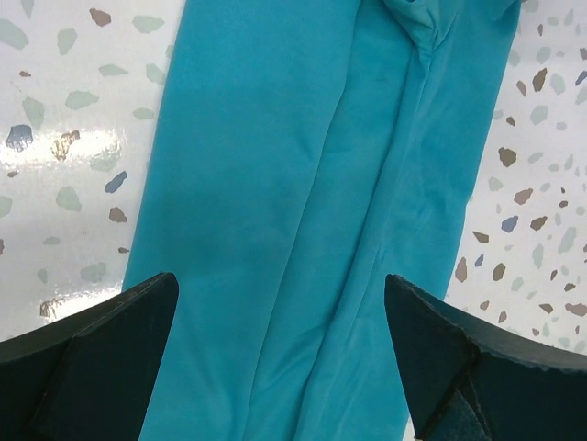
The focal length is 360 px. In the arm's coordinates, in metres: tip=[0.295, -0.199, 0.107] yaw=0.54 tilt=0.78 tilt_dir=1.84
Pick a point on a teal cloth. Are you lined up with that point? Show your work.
Teal cloth: pixel (323, 126)
Spot straight below the gripper: (249, 247)
Error right in the image ≈ 0.051 m
Error up in the image ≈ 0.080 m
Image right, in the arm's axes = (cos(yaw), sin(yaw)) = (cos(0.54), sin(0.54)) = (0.858, 0.514)
Image up, in the arm's axes = (-sin(yaw), cos(yaw)) = (-0.514, 0.858)
Move = error right × image right + error up × image up = 0.051 × (0.858, 0.514) + 0.080 × (-0.514, 0.858) = (0.003, 0.095) m
Goal = tip + move = (0.295, -0.199) + (0.003, 0.095) = (0.298, -0.104) m
Distance to move = √(0.003² + 0.095²) = 0.095 m
Lined up (within 0.02 m)? 0.095 ≥ 0.02, so no
